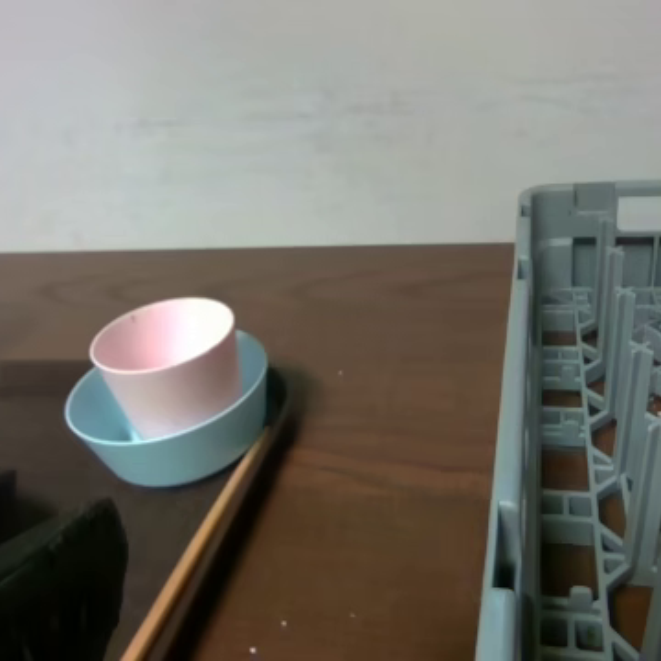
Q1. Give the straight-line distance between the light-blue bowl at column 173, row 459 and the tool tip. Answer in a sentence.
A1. Distance from the claw tips to the light-blue bowl at column 173, row 459 is estimated at 0.262 m.

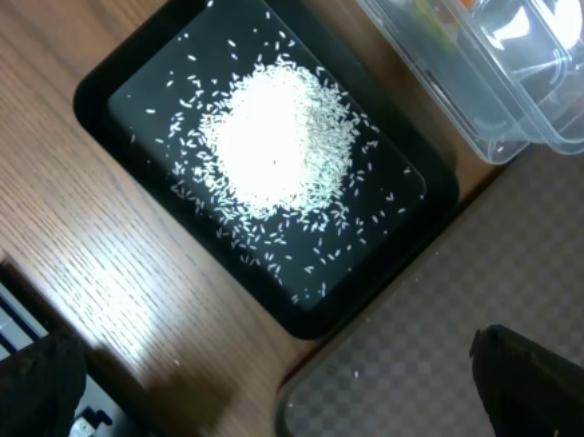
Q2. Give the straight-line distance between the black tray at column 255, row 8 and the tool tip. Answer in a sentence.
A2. Distance from the claw tips to the black tray at column 255, row 8 is estimated at 0.332 m.

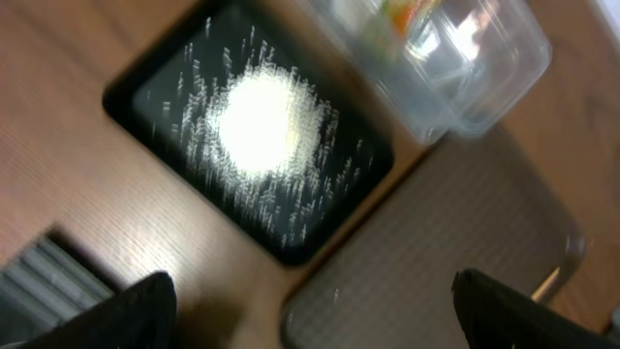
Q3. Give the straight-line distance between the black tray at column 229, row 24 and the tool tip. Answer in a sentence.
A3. Distance from the claw tips to the black tray at column 229, row 24 is estimated at 0.340 m.

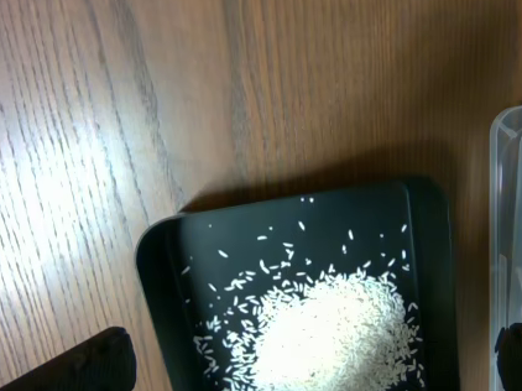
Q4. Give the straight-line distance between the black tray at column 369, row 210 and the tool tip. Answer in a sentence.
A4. Distance from the claw tips to the black tray at column 369, row 210 is estimated at 0.191 m.

